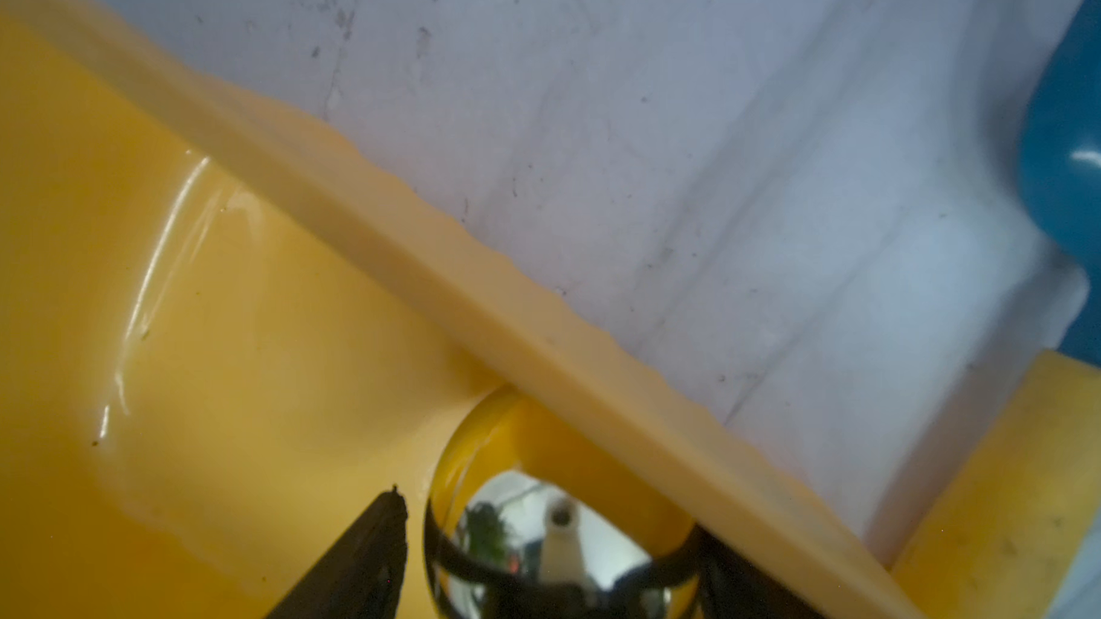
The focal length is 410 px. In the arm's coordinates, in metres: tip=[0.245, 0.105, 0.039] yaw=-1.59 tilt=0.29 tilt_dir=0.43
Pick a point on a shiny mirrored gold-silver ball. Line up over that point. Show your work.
Shiny mirrored gold-silver ball: pixel (537, 578)
Spot straight below the gripper: (547, 513)
Offset right in the picture ≈ 0.000 m
Offset up in the picture ≈ 0.004 m
Picture right, in the arm's axes = (cos(yaw), sin(yaw)) = (cos(-1.59), sin(-1.59)) = (-0.019, -1.000)
Picture up, in the arm's axes = (-sin(yaw), cos(yaw)) = (1.000, -0.019)
Move = offset right · picture right + offset up · picture up = 0.000 · (-0.019, -1.000) + 0.004 · (1.000, -0.019) = (0.004, 0.000) m
Goal = tip + move = (0.245, 0.105) + (0.004, 0.000) = (0.249, 0.105) m
Length of the move = √(0.004² + 0.000²) = 0.004 m
Lined up before moving (within 0.02 m)? 0.004 < 0.02, so yes
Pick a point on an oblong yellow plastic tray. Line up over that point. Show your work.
Oblong yellow plastic tray: pixel (159, 302)
Spot straight below the gripper: (547, 513)
Offset right in the picture ≈ -0.121 m
Offset up in the picture ≈ 0.039 m
Picture right, in the arm's axes = (cos(yaw), sin(yaw)) = (cos(-1.59), sin(-1.59)) = (-0.019, -1.000)
Picture up, in the arm's axes = (-sin(yaw), cos(yaw)) = (1.000, -0.019)
Move = offset right · picture right + offset up · picture up = -0.121 · (-0.019, -1.000) + 0.039 · (1.000, -0.019) = (0.041, 0.120) m
Goal = tip + move = (0.245, 0.105) + (0.041, 0.120) = (0.286, 0.225) m
Length of the move = √(0.041² + 0.120²) = 0.127 m
Lined up before moving (within 0.02 m)? 0.127 ≥ 0.02, so no
